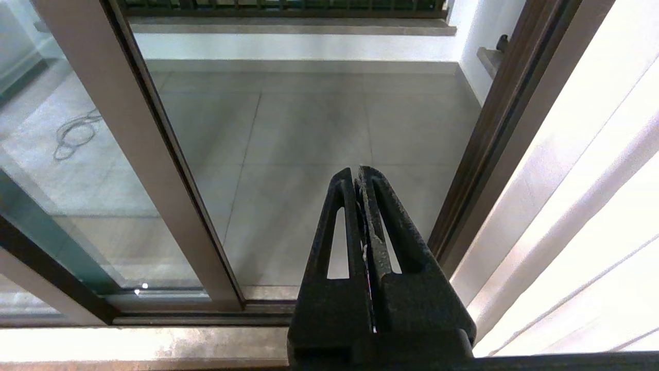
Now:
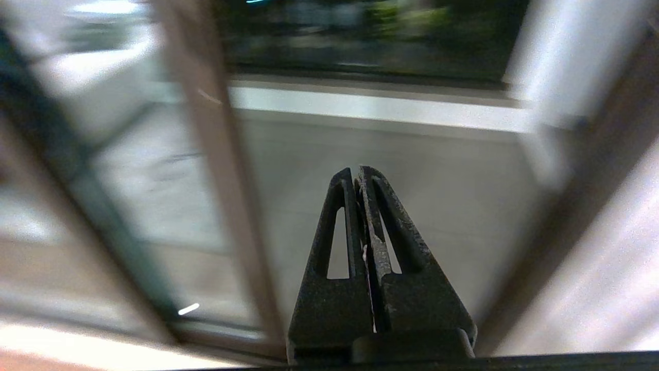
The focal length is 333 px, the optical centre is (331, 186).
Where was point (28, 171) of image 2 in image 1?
out of view
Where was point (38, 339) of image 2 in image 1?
out of view
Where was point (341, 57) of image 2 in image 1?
out of view
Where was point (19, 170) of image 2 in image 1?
out of view
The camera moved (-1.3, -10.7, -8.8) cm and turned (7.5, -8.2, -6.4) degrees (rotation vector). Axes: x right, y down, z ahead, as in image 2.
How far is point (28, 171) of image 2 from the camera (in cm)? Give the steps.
Match in image 1: out of view, so can't triangulate
Depth by eye ≈ 53.3 cm
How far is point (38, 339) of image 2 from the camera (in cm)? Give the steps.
Match in image 1: out of view, so can't triangulate
Depth by eye ≈ 110.2 cm
